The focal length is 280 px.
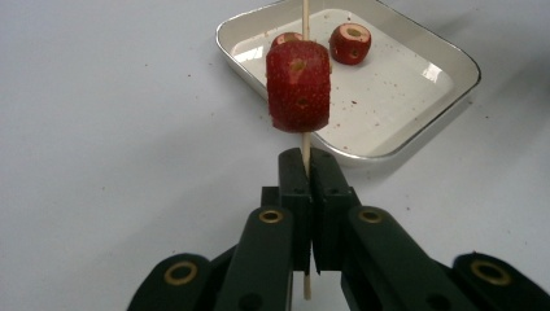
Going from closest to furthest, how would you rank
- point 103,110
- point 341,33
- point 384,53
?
point 103,110
point 341,33
point 384,53

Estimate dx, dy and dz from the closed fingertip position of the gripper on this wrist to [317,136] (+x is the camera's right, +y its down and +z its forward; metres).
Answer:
(0.013, -0.017, 0.036)

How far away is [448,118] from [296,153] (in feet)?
0.49

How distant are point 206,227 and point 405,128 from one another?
0.445ft

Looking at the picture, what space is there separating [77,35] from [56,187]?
13.1 centimetres

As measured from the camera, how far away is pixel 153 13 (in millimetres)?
233

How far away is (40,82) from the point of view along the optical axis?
179mm

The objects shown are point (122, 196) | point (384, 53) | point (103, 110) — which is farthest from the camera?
point (384, 53)

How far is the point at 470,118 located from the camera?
0.20 metres

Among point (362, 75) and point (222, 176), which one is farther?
point (362, 75)

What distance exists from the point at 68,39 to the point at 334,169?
0.23 m

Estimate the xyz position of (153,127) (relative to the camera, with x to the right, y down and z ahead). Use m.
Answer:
(-0.072, -0.017, 0.167)

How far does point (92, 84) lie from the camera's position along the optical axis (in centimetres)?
18.2

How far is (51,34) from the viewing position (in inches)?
8.14

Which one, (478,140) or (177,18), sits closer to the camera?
(478,140)

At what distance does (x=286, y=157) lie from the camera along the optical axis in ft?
0.32

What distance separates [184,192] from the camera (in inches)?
5.71

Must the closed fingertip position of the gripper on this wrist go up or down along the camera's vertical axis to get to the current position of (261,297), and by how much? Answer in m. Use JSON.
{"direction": "down", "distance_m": 0.017}

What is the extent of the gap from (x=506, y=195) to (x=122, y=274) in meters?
0.21

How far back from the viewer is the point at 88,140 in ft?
0.52

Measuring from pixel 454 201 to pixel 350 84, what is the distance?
99 millimetres

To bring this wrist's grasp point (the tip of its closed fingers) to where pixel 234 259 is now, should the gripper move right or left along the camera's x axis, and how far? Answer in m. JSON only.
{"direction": "left", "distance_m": 0.018}

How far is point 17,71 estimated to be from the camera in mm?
182

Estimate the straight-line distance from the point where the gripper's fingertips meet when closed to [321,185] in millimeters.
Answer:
35

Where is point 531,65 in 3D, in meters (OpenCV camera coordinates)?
(0.220, -0.078, 0.240)

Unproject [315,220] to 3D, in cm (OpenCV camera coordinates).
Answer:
(1.2, 1.9, 8.0)

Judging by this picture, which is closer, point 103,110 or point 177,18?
point 103,110
